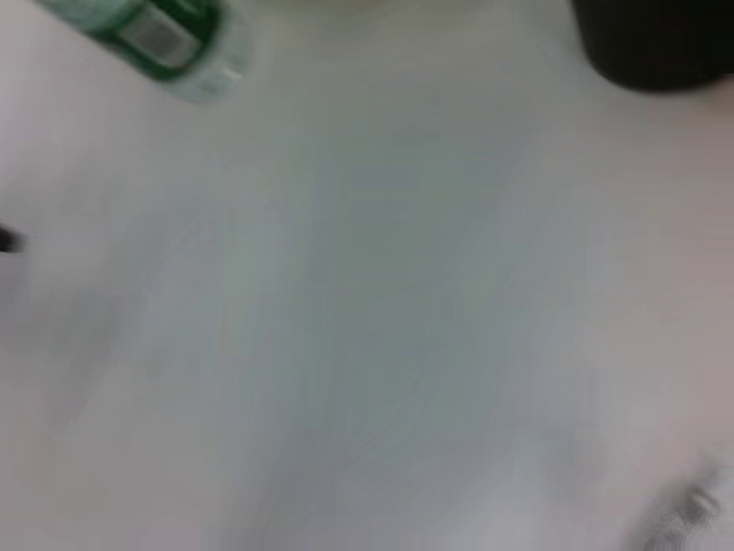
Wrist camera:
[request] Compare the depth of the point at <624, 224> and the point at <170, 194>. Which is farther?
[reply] The point at <170, 194>
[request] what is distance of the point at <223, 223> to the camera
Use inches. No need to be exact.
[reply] 14in
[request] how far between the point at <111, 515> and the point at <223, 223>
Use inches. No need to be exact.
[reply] 6in
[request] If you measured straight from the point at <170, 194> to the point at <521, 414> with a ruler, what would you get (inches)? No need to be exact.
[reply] 9in
